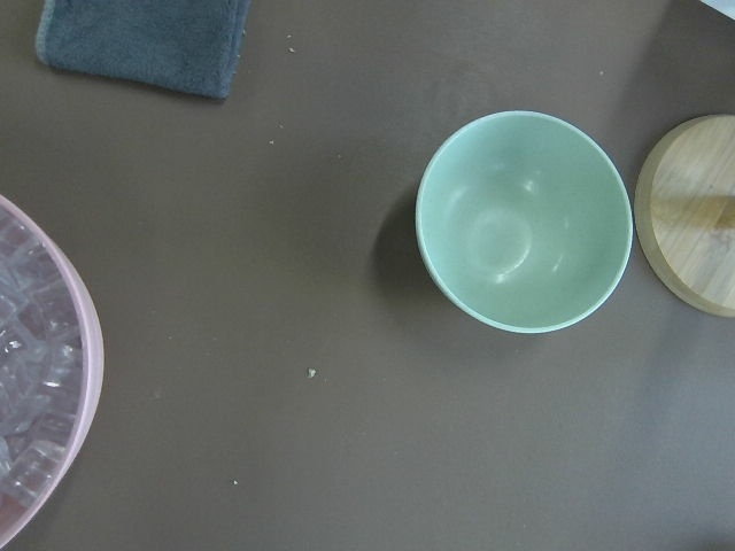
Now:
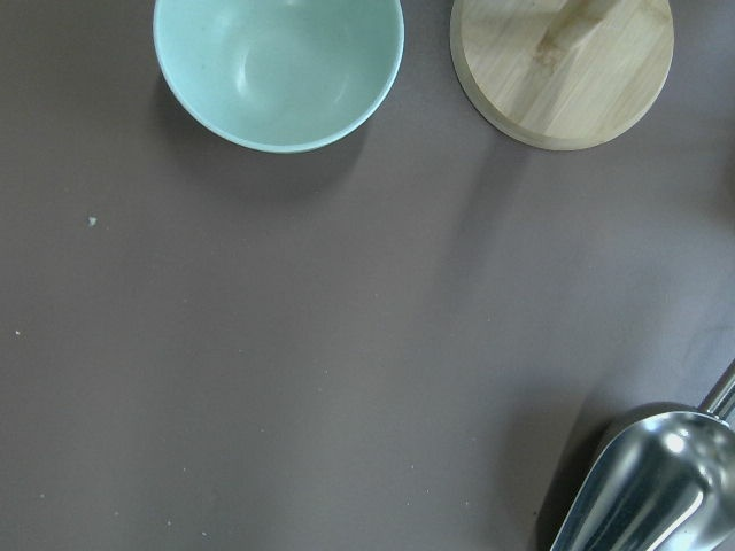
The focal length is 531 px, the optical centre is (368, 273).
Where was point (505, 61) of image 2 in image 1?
[688, 237]
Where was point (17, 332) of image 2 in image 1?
[235, 481]
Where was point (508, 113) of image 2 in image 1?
[691, 284]
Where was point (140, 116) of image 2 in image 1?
[359, 273]
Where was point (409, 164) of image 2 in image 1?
[599, 326]
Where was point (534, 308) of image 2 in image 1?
[710, 465]
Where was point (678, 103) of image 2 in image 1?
out of view
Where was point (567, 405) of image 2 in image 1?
out of view
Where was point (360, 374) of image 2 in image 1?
[554, 528]
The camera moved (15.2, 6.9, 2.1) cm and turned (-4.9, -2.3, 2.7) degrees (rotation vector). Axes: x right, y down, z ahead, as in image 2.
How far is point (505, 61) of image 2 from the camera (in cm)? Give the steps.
In image 1: (688, 237)
Lens distortion: small
Without the rotation = (688, 237) rotated by (4.9, 2.3, -2.7) degrees = (718, 173)
Shift in x = 718 − 505 = 213 px
Pixels from centre = 718 − 368 = 350 px
Depth = (focal length × move right − pixels from centre × move ahead) ÷ shift = (531 × 15.2 − 350 × 2.1) ÷ 213 = (8071.2 − 735) ÷ 213 = 7336.2 ÷ 213 = 34.4 cm
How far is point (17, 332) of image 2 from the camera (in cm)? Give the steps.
In image 1: (235, 481)
Lens distortion: small
Without the rotation = (235, 481) rotated by (4.9, 2.3, -2.7) degrees = (269, 434)
Shift in x = 269 − 17 = 252 px
Pixels from centre = 269 − 368 = -99 px
Depth = (focal length × move right − pixels from centre × move ahead) ÷ shift = (531 × 15.2 − (-99) × 2.1) ÷ 252 = (8071.2 − (-207.9)) ÷ 252 = 8279.1 ÷ 252 = 32.9 cm
